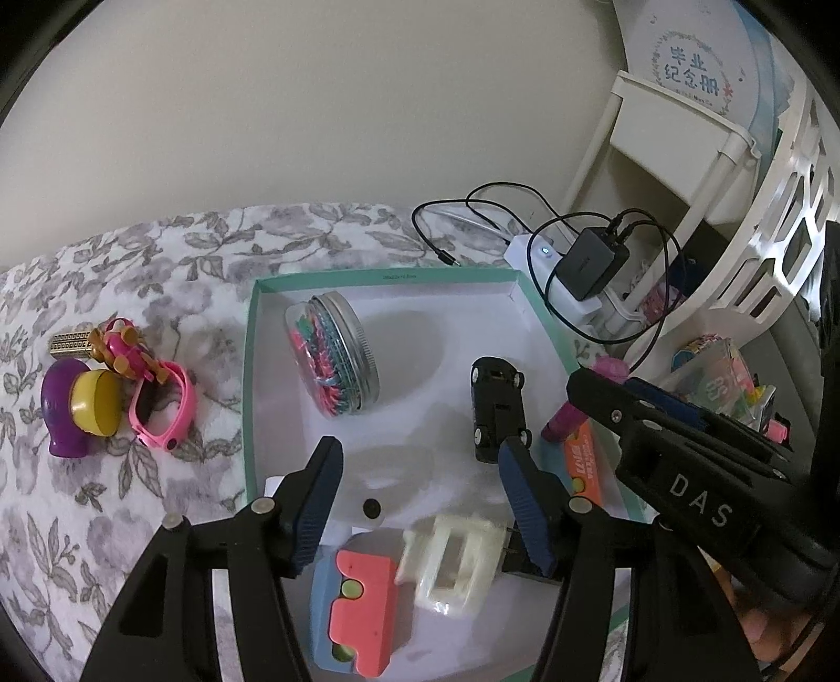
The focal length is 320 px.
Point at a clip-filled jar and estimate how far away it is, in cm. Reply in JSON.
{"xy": [336, 357], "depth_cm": 15.4}
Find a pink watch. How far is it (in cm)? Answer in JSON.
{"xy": [163, 409], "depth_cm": 17.0}
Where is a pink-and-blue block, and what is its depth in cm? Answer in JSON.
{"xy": [363, 598], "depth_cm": 12.3}
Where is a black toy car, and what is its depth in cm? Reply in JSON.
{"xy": [496, 409], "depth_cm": 19.2}
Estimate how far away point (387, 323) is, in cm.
24.7
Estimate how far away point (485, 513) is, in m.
0.178
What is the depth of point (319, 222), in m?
0.319
